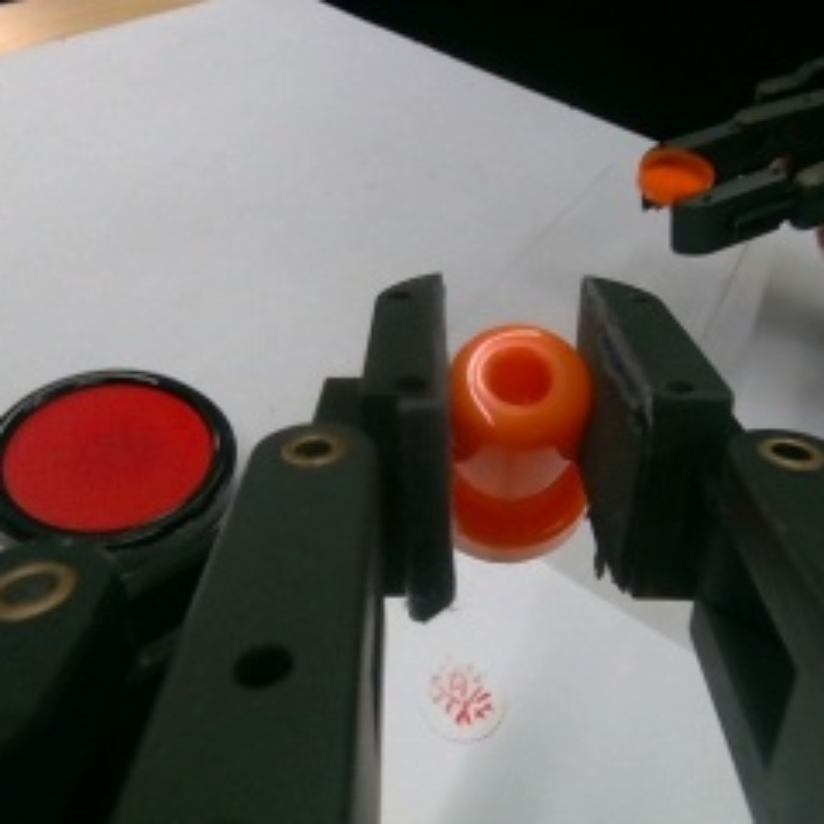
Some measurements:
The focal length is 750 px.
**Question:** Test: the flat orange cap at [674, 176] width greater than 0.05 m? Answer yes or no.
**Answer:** No.

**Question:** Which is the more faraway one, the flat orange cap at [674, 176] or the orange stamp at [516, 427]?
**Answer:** The flat orange cap.

